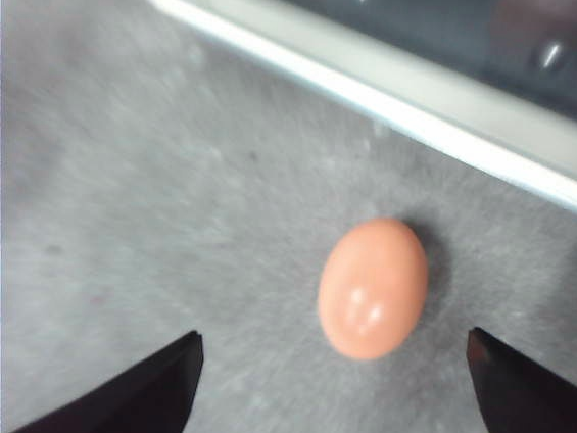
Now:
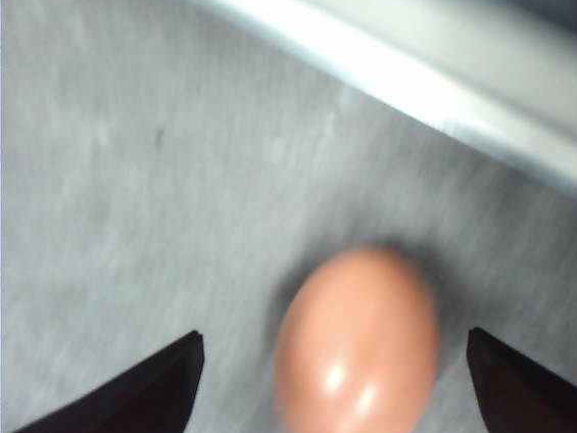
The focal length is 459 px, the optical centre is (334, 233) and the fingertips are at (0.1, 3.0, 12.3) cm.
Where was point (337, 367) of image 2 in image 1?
[358, 292]
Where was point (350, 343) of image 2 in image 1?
[367, 277]
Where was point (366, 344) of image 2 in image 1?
[377, 278]
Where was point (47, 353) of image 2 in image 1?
[168, 300]
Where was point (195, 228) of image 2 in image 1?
[273, 215]
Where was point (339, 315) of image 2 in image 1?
[361, 259]
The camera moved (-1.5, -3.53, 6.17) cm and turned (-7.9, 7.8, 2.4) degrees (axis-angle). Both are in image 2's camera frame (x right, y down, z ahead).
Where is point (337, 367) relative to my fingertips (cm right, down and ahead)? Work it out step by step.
Match in image 1: (358, 292)
Lens distortion: small
Without the rotation = (358, 292) rotated by (7.9, -7.8, -2.4) degrees = (296, 229)
Parallax in y = 229 - 367 = -138 px
Pixels from centre = 229 - 233 = -4 px
Depth = (focal length * move down - pixels from centre * move ahead) / parallax = (459 * (-3.53) - (-4) * 6.17) / (-138) = (-1620.27 - (-24.68)) / (-138) = -1595.59 / (-138) = 11.6 cm
Right of the camera = (x - centre x) * depth / focal length = (337 - 334) * 11.6 / 459 = 0.1 cm
Down from the camera = (y - centre y) * depth / focal length = (367 - 233) * 11.6 / 459 = 3.4 cm
From the fingertips = (right, down, depth) - fingertips = (0.1, 3.4, 11.6) - (0.1, 3.0, 12.3) = (0.0, 0.4, -0.7) cm
If I closed now, would that point be between the fingertips? yes
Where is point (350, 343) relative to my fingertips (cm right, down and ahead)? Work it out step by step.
Match in image 1: (367, 277)
Lens distortion: small
Without the rotation = (367, 277) rotated by (7.9, -7.8, -2.4) degrees = (305, 213)
Parallax in y = 213 - 343 = -130 px
Pixels from centre = 213 - 233 = -20 px
Depth = (focal length * move down - pixels from centre * move ahead) / parallax = (459 * (-3.53) - (-20) * 6.17) / (-130) = (-1620.27 - (-123.4)) / (-130) = -1496.87 / (-130) = 11.5 cm
Right of the camera = (x - centre x) * depth / focal length = (350 - 334) * 11.5 / 459 = 0.4 cm
Down from the camera = (y - centre y) * depth / focal length = (343 - 233) * 11.5 / 459 = 2.8 cm
From the fingertips = (right, down, depth) - fingertips = (0.4, 2.8, 11.5) - (0.1, 3.0, 12.3) = (0.3, -0.2, -0.8) cm
If I closed now, would that point be between the fingertips? yes
